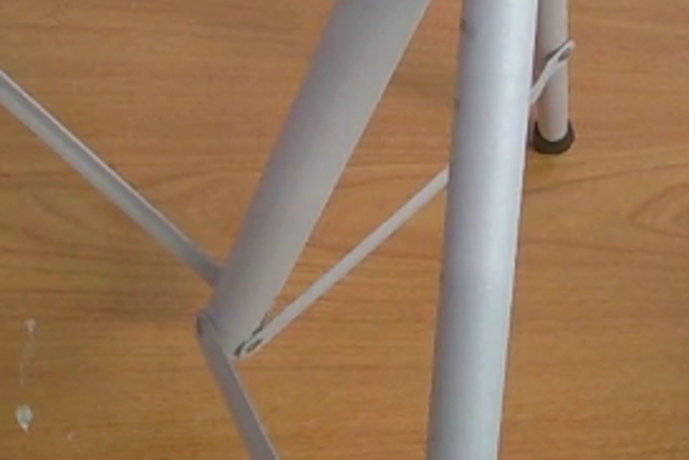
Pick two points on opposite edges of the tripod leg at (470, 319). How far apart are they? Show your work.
Physical size ≈ 1.2 cm
Edges: (439, 317), (509, 323)
Size in the image = √((509 - 439)² + (323 - 317)²) = 70 px
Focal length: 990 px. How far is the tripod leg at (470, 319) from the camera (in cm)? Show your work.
Depth = focal length · physical size / size in the image = 990 · 1.2 / 70 = 17.0 cm
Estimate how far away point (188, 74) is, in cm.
45.1
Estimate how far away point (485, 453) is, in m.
0.178
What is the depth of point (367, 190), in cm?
43.8
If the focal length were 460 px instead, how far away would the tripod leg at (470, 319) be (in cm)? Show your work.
Depth = focal length · physical size / size in the image = 460 · 1.2 / 70 = 7.9 cm
